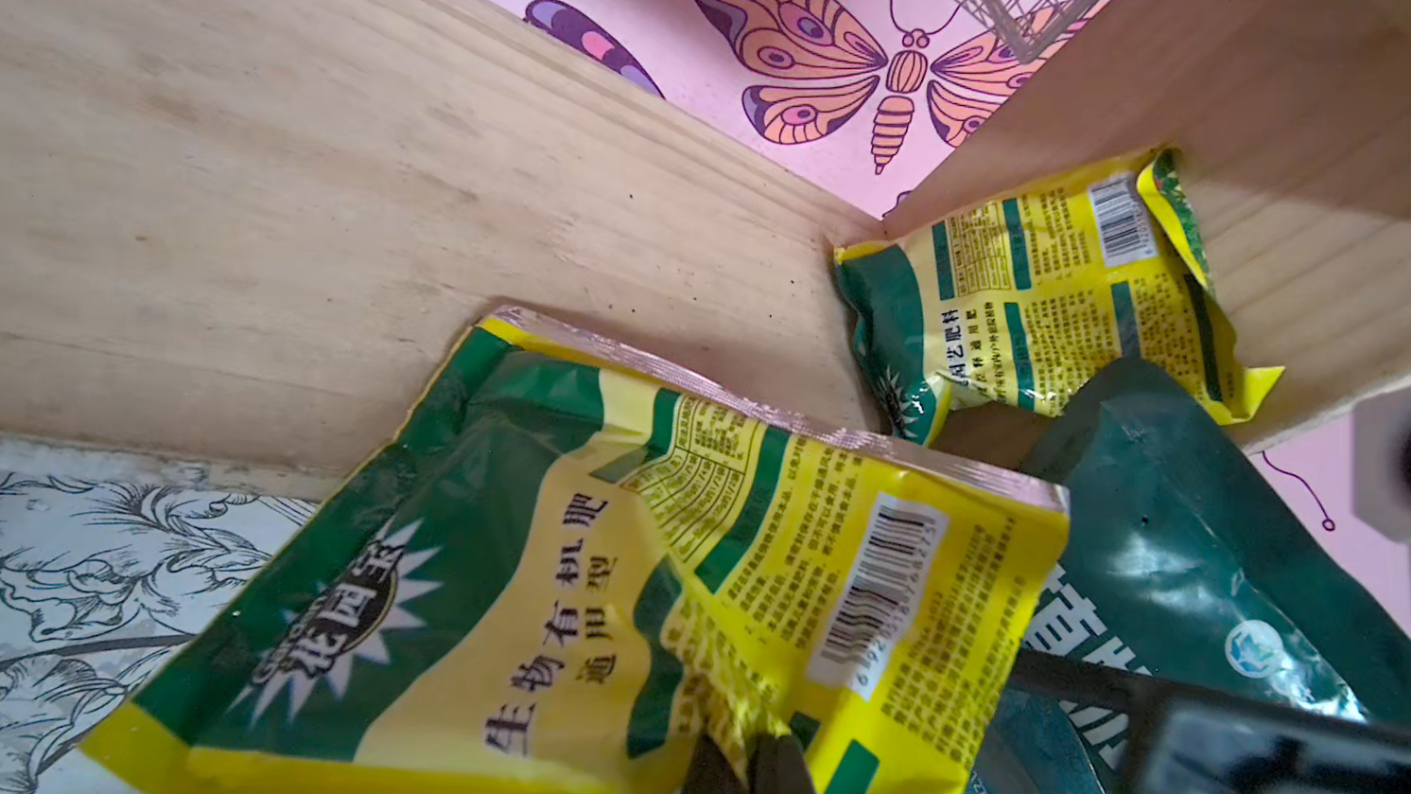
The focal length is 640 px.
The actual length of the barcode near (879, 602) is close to 35 mm.
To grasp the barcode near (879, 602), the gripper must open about 13 mm.
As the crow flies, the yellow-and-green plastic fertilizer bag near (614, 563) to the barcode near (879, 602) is 48 mm.
